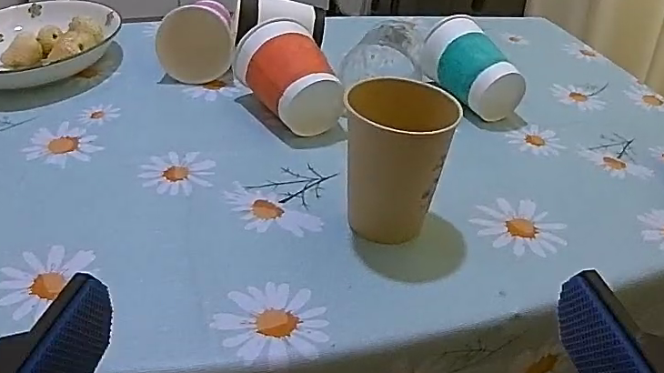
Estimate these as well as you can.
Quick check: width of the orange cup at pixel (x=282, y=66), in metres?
Around 0.064 meters

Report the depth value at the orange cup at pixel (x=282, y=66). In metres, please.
Around 0.449 meters

